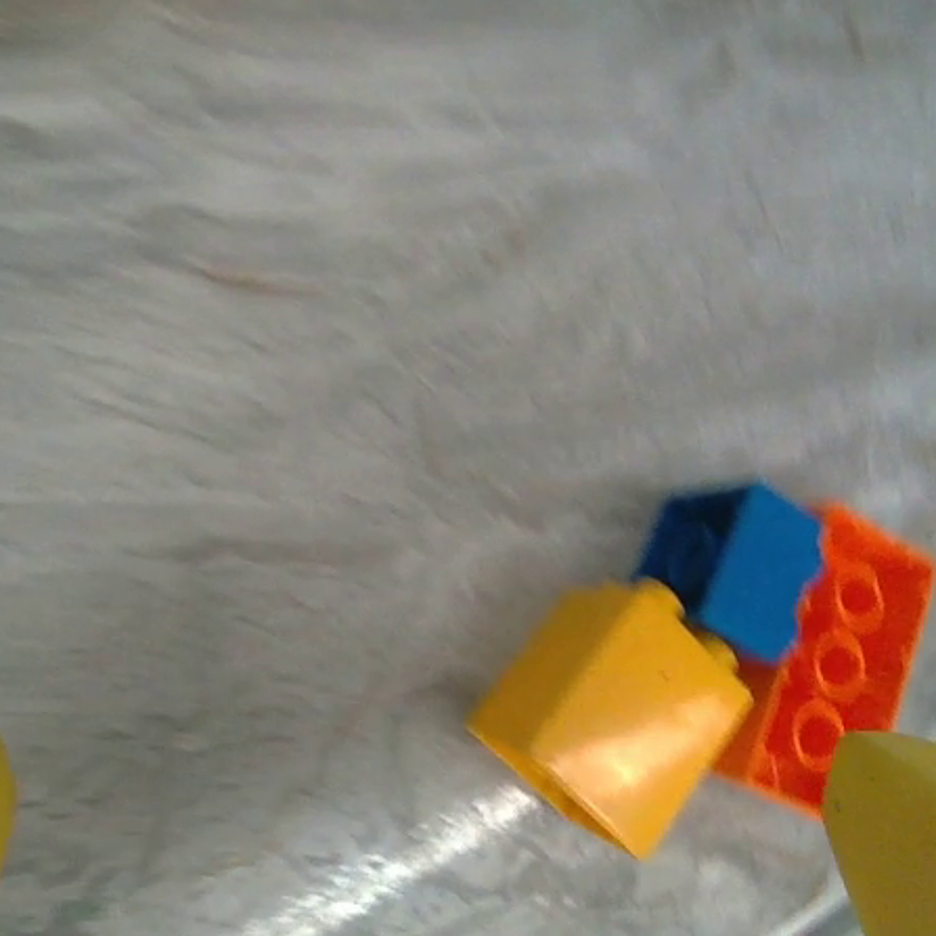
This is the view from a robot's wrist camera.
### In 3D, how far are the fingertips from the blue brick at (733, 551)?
96 mm.

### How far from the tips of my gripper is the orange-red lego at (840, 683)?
125 mm.

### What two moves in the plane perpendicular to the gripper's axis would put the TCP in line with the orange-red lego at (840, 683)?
Right 92 mm, down 46 mm.

